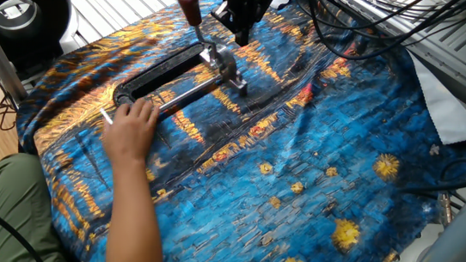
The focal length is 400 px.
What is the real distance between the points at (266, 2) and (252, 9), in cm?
3.6
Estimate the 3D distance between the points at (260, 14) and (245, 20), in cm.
3.5
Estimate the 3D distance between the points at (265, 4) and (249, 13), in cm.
3.5
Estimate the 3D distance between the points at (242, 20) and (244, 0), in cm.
4.1
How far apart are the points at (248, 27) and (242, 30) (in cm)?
2.2
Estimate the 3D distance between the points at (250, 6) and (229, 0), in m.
0.052
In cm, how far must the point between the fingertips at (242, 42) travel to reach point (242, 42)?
1.3
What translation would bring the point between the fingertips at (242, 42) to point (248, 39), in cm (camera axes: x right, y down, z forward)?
1.1, -0.4, -1.3
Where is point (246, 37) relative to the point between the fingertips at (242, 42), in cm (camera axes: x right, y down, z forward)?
0.7, -0.6, -1.9
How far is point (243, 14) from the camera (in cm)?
67.5
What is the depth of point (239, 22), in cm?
69.6
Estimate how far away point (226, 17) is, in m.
0.660
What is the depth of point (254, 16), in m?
0.713
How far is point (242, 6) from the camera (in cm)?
66.2
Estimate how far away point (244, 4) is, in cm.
65.8
